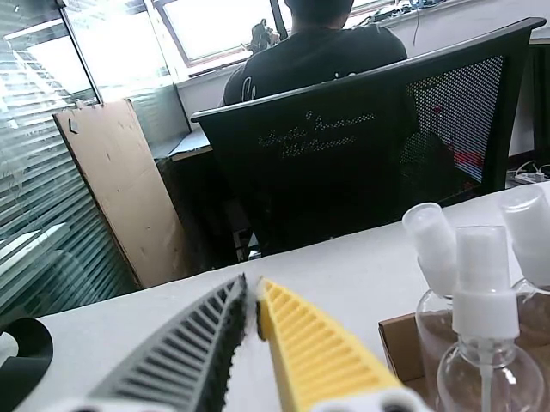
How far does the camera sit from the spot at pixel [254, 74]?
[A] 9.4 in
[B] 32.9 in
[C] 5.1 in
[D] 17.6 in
B

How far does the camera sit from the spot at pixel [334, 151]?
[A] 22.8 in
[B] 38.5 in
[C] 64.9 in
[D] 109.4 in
A

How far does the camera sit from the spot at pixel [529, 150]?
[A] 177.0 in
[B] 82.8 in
B

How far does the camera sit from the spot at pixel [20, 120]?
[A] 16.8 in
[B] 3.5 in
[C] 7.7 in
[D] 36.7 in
D

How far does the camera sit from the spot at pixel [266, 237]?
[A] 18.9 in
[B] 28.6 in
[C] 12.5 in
B

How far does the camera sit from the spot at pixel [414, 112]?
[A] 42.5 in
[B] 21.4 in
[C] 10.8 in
B

